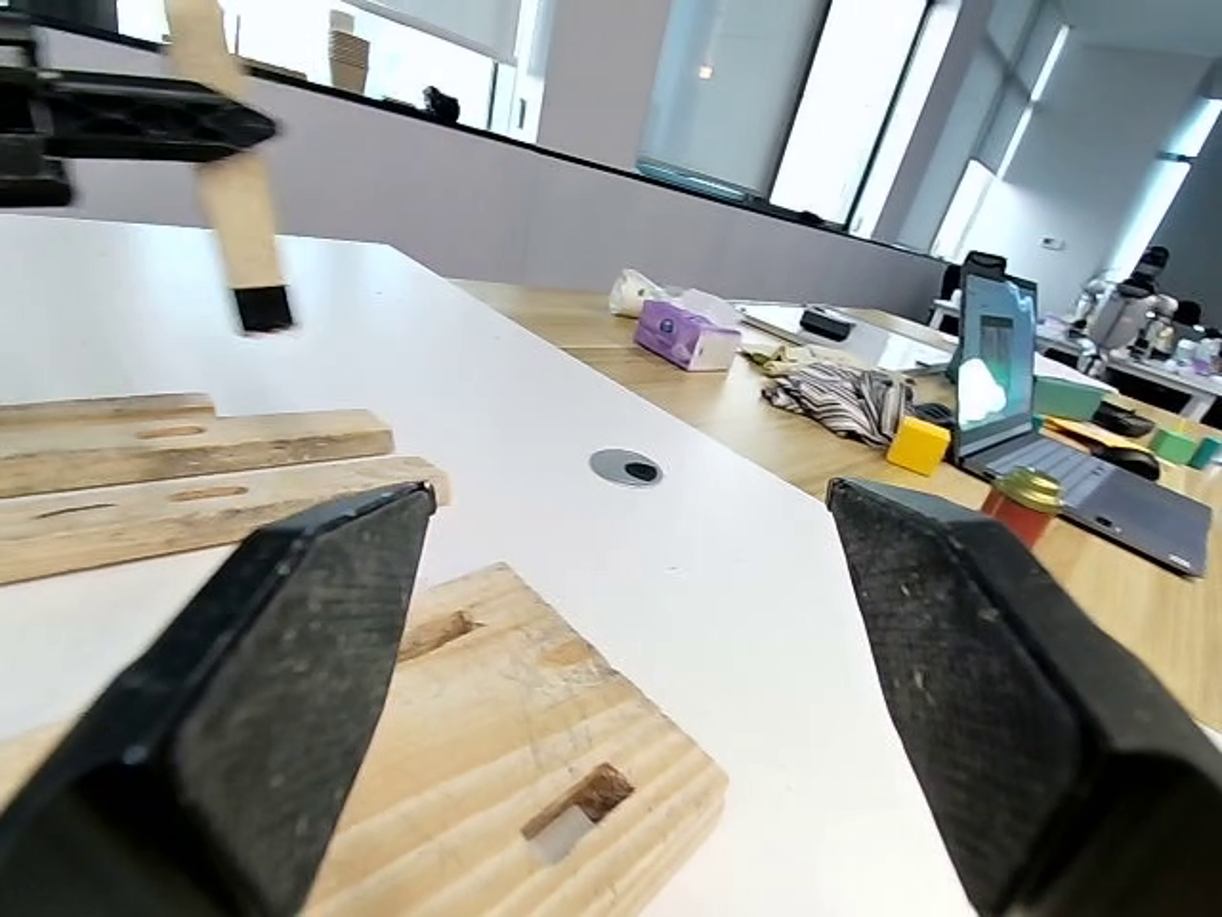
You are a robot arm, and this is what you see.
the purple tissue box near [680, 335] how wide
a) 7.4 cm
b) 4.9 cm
a

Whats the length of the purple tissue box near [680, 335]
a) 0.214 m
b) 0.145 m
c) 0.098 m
b

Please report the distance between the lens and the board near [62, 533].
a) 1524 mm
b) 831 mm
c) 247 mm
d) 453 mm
c

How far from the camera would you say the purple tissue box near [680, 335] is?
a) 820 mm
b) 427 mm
a

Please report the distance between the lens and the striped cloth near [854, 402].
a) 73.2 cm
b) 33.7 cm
a

